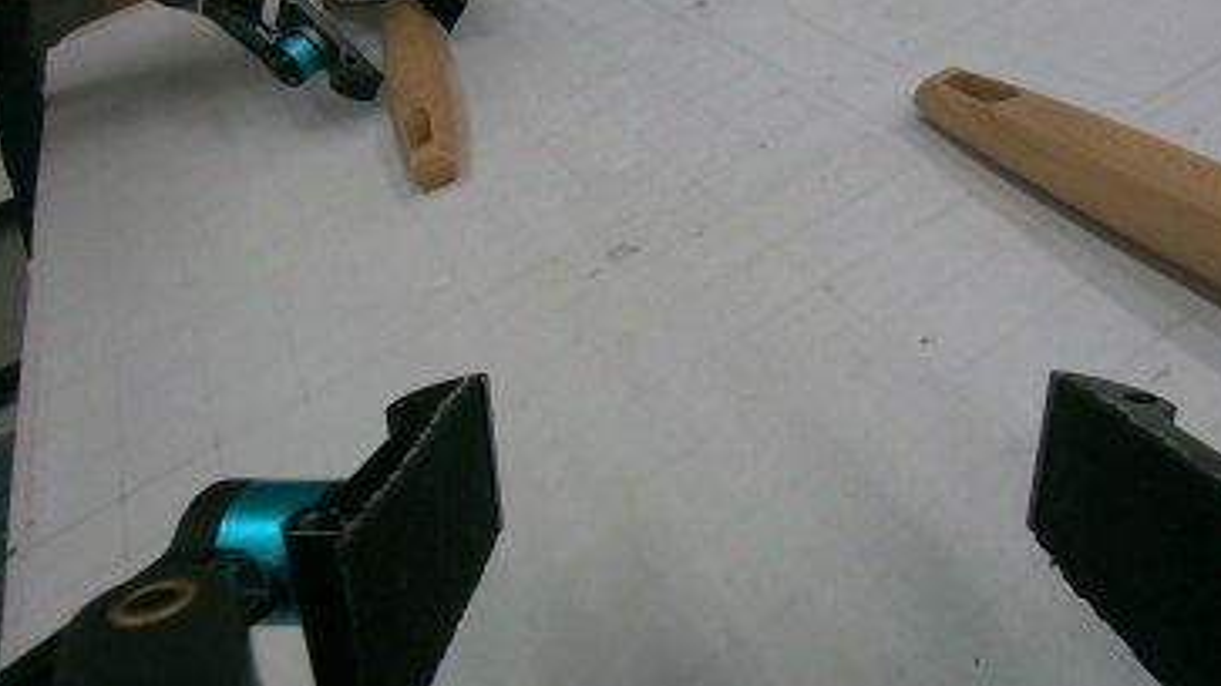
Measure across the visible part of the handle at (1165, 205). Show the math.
Physical span ≈ 2.0 cm
Endpoints: (1149, 246), (1188, 153)
Apparent span = sqrt((1188 - 1149)^2 + (246 - 153)^2) = 101 px
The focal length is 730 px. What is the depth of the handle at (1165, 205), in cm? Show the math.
Distance = focal length * physical span / apparent span = 730 * 2.0 / 101 = 14.5 cm
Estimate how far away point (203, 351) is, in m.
0.202
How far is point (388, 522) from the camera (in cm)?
7.0
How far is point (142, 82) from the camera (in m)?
0.350
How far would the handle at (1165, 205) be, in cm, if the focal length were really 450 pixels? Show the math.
Distance = focal length * physical span / apparent span = 450 * 2.0 / 101 = 8.9 cm
